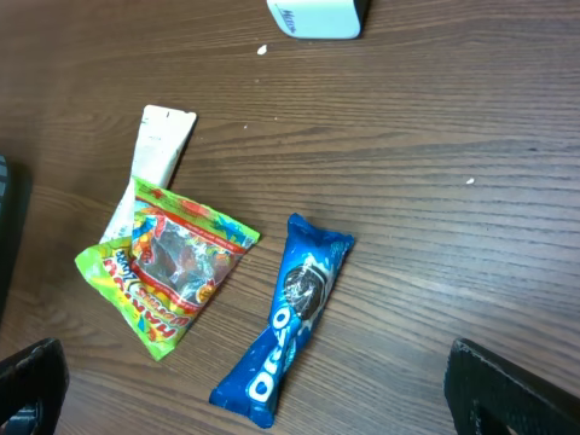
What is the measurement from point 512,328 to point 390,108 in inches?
7.92

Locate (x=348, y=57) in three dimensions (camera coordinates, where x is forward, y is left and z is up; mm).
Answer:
(388, -56, 156)

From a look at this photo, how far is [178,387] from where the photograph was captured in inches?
16.26

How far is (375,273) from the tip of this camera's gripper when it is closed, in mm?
262

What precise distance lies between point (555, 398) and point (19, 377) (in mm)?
97

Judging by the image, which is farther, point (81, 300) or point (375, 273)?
point (81, 300)

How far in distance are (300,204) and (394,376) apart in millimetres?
170

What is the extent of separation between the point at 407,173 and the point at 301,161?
102 millimetres

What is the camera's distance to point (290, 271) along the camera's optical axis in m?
0.332

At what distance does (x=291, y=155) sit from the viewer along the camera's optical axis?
39.7 cm

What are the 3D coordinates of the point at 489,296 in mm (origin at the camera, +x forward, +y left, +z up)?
(304, -147, -59)

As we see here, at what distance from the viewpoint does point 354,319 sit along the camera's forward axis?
0.344 meters

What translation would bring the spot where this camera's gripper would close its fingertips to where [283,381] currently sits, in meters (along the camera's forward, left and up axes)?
(0.268, -0.002, -0.117)

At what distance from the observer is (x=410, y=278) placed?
13.00 inches

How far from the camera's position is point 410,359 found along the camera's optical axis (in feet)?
1.049

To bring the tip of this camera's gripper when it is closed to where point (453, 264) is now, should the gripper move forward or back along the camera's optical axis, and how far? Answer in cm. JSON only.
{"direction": "forward", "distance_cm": 22.3}

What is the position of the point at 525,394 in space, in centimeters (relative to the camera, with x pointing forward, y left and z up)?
(7.1, -4.0, -3.1)

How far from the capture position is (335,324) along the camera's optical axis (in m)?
0.350

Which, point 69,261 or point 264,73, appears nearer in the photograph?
point 264,73

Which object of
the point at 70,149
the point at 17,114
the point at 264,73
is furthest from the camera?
the point at 17,114

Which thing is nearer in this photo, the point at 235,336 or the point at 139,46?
the point at 235,336

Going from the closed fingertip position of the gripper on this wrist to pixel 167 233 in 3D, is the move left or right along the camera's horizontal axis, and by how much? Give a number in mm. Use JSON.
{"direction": "left", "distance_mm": 114}

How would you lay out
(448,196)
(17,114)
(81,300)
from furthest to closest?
(17,114)
(81,300)
(448,196)

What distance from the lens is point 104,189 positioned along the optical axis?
519mm

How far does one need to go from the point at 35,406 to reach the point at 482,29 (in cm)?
38.8

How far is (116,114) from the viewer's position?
535 millimetres

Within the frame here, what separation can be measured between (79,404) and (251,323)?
0.922 feet
